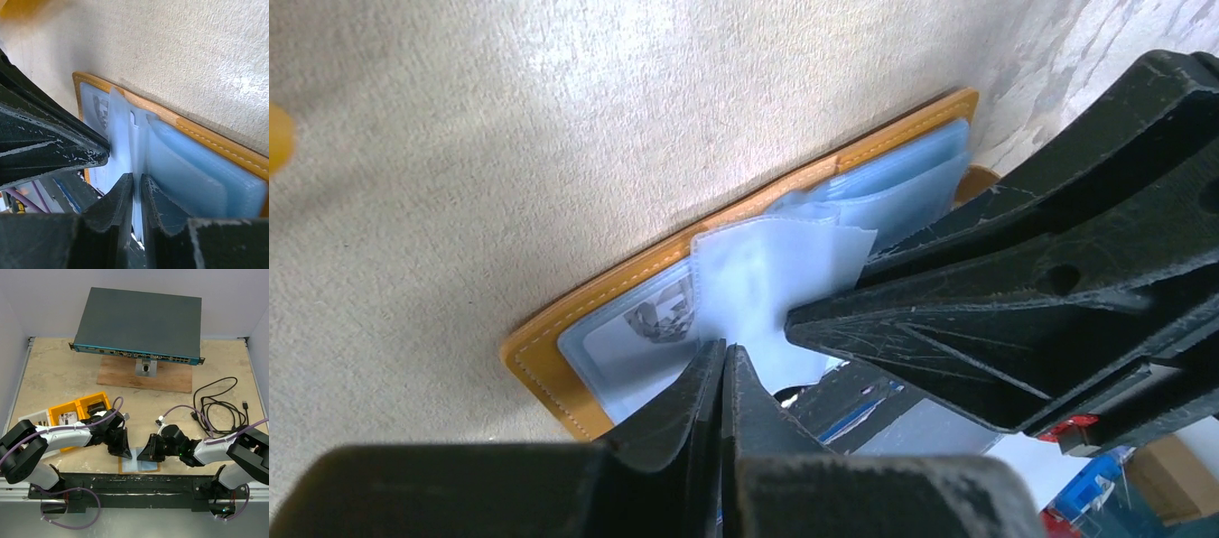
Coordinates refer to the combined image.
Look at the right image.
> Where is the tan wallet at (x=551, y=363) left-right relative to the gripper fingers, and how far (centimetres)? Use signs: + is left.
4.2
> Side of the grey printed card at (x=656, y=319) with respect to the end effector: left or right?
left
